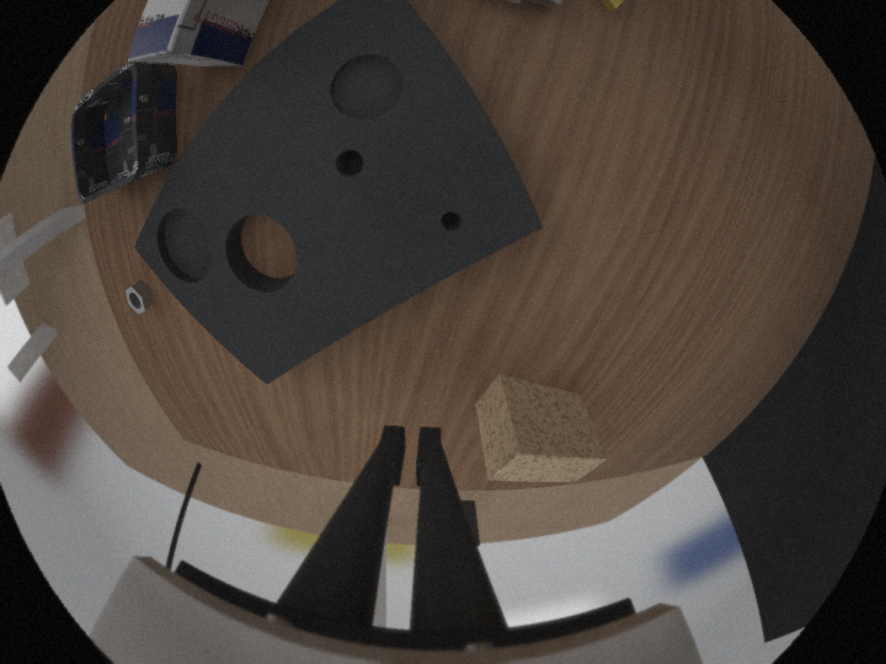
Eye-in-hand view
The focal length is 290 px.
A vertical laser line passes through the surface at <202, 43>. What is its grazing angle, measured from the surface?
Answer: 0°
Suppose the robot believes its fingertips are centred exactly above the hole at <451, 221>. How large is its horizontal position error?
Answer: 68 mm
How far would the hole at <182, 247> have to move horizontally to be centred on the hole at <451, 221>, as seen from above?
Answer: 128 mm
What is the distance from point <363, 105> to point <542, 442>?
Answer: 174 mm
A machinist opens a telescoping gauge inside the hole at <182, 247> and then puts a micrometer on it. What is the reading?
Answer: 40 mm
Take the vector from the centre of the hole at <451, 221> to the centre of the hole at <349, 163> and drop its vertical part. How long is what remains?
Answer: 44 mm
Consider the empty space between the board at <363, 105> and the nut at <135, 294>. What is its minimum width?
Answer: 34 mm
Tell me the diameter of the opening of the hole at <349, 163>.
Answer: 10 mm
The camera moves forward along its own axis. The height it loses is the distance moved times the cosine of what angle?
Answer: 38°
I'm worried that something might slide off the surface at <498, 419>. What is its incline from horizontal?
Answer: 90°
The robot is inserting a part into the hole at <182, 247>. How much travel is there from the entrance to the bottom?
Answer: 6 mm
